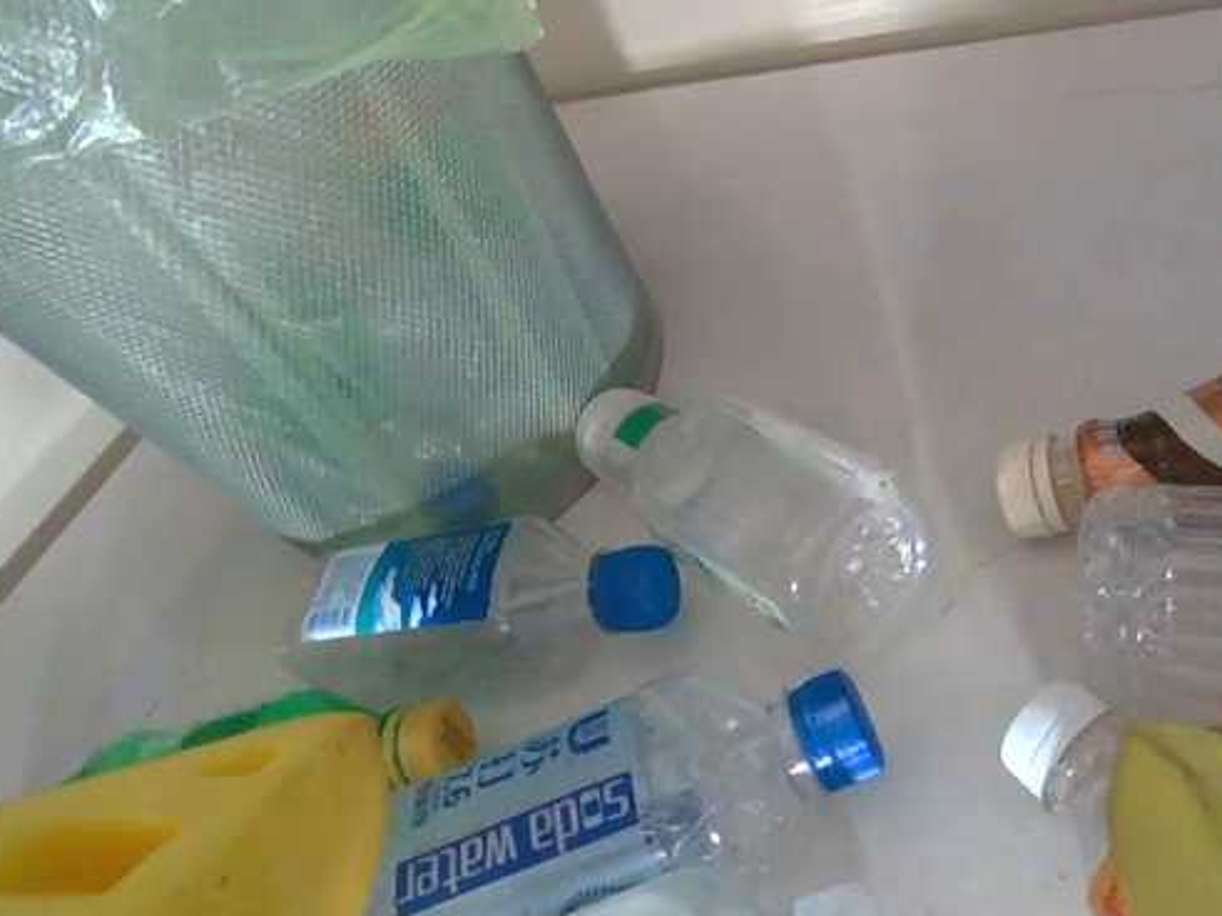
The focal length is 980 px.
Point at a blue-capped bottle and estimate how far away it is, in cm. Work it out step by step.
Position in the image: (416, 618)
Edges: (463, 531), (492, 680)
Apparent span = √((492 − 463)² + (680 − 531)²) = 152 px
Real span ≈ 5.5 cm
Depth = focal length × real span ÷ apparent span = 980 × 5.5 ÷ 152 = 35.5 cm
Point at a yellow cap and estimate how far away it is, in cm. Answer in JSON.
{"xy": [426, 740], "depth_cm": 32.8}
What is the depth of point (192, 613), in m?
0.492
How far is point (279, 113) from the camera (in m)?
0.289
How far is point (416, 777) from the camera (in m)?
0.326
